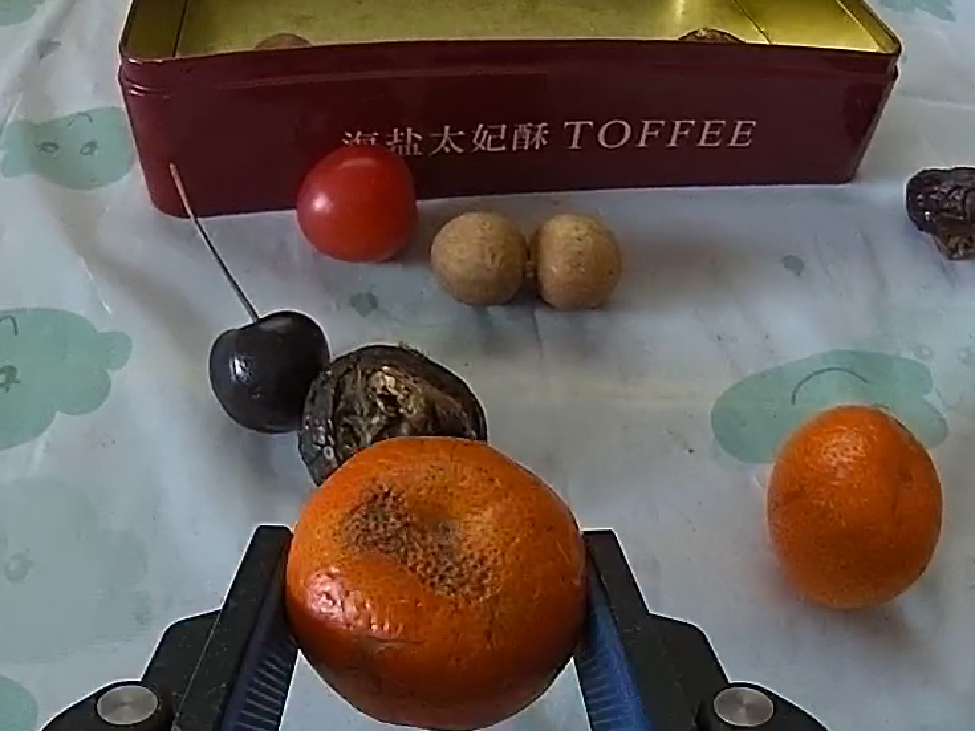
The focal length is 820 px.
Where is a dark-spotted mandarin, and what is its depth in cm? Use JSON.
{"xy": [435, 581], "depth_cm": 9.6}
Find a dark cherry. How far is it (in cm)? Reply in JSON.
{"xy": [265, 369], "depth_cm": 16.9}
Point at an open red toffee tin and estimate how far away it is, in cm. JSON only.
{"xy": [508, 117], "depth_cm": 21.4}
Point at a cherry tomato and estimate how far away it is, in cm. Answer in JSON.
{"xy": [356, 203], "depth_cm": 19.8}
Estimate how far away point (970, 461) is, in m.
0.180
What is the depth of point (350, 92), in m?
0.202
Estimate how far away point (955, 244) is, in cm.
22.4
